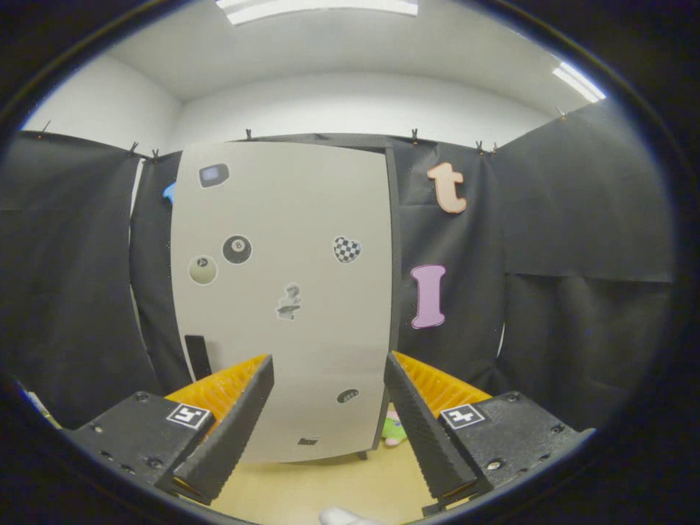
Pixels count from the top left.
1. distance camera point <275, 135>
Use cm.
Approx. 94.3 cm.
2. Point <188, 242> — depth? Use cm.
Approx. 30.0 cm.
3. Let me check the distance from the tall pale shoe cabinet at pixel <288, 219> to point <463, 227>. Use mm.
Approx. 876 mm.
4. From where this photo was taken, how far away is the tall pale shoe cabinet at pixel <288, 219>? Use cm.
Approx. 34.7 cm.
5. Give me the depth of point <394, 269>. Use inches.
Approx. 15.7 in.
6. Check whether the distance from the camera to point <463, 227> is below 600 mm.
No.
